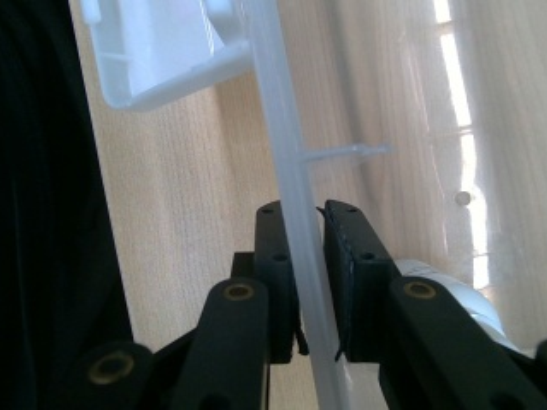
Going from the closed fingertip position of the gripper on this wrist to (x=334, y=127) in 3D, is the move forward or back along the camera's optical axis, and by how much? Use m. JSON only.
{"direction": "forward", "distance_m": 0.053}

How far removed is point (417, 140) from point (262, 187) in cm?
7.2

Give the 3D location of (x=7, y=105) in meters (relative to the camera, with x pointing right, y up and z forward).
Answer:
(-0.136, 0.051, 0.189)

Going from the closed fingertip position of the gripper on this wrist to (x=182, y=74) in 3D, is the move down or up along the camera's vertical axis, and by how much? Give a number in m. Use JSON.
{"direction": "up", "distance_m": 0.038}

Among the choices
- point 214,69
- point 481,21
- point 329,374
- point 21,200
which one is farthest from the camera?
point 21,200

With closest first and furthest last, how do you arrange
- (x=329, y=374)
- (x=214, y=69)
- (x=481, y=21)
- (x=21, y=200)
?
(x=329, y=374)
(x=214, y=69)
(x=481, y=21)
(x=21, y=200)

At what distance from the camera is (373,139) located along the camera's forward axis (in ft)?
0.539

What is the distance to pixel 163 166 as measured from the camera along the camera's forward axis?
0.555 feet

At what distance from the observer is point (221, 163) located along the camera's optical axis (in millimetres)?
168

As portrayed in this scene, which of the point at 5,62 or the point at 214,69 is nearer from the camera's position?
the point at 214,69

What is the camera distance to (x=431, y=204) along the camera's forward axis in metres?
0.164

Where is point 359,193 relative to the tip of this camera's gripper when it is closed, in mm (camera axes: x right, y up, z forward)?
(29, 11, 53)

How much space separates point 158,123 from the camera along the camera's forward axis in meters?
0.169

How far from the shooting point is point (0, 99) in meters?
0.187

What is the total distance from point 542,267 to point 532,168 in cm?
4.4

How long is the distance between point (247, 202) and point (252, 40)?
0.108 meters

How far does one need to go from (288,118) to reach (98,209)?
0.189 meters

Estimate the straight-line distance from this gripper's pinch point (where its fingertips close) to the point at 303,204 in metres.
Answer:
0.053

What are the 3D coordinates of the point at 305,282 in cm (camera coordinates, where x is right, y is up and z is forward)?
(0.5, -1.3, 6.2)

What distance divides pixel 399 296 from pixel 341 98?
0.121 m

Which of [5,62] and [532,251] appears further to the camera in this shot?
[5,62]

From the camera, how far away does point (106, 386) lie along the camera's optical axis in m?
0.047

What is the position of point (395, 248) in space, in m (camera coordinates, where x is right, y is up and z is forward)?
(0.054, -0.019, 0.165)

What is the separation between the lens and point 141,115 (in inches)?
6.65

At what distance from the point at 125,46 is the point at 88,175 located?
128 millimetres

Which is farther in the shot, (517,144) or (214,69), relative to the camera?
(517,144)

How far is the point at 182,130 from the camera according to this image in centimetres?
16.8
